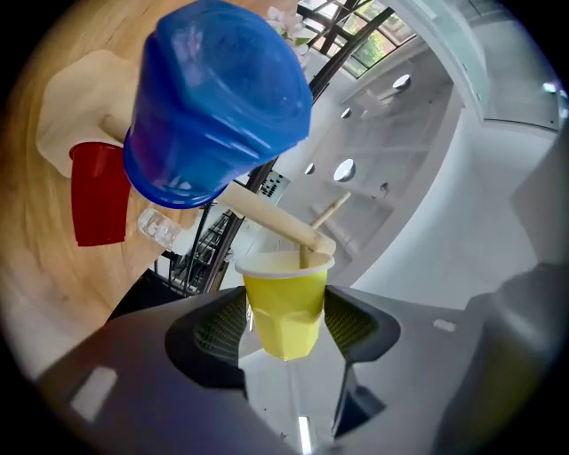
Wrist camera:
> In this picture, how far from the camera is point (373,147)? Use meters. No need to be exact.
3.81 meters
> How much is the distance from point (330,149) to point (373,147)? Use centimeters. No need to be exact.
244 centimeters
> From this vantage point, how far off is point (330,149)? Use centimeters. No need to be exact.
587 centimeters
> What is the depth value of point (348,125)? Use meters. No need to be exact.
5.30 meters
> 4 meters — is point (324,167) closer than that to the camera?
No
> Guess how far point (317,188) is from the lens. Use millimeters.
6688 millimeters
